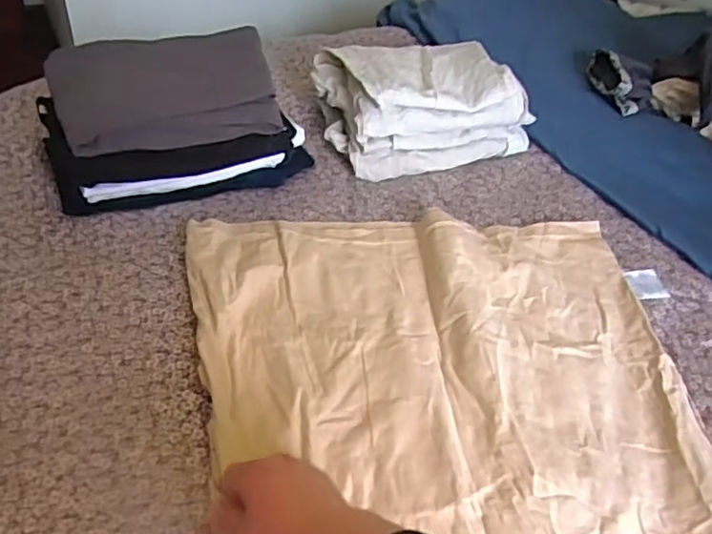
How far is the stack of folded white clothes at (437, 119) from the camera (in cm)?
91.2
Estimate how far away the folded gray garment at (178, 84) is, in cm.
75.9
